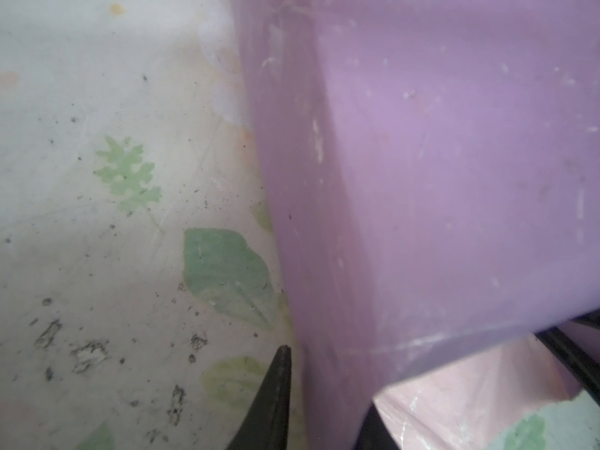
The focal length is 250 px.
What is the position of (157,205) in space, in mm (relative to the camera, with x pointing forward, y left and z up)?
(116, 63, 8)

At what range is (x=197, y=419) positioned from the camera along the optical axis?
0.104 m

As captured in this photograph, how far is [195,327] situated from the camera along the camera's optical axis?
0.109 m

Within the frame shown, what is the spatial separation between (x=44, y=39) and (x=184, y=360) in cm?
15.0

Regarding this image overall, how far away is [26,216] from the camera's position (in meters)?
0.105

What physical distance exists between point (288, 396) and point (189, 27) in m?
0.170

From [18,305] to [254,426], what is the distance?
0.100 m

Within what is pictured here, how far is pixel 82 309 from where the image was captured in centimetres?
10.3

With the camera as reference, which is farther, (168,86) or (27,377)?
(168,86)

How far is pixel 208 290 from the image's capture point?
113 millimetres

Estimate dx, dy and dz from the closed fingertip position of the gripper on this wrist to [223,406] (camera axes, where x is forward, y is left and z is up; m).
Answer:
(0.010, 0.035, -0.020)

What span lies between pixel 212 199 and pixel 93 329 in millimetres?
64

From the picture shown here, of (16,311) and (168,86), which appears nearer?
(16,311)

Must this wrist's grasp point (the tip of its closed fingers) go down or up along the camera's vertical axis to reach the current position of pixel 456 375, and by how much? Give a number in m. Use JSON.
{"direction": "down", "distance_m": 0.025}

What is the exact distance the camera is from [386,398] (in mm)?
119

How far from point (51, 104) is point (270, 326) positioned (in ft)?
0.436

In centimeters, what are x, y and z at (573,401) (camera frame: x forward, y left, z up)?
(14.1, -15.8, -9.5)

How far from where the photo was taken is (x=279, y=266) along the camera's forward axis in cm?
12.1

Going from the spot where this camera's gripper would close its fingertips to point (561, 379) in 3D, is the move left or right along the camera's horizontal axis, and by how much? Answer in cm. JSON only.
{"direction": "right", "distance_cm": 14.8}

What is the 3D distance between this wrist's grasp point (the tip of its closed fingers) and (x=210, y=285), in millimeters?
52

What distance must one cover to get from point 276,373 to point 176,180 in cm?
8.8

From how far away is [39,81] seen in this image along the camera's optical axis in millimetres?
117

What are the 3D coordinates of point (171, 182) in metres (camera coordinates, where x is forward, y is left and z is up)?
(0.119, 0.058, 0.019)

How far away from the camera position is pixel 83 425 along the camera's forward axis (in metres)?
0.097
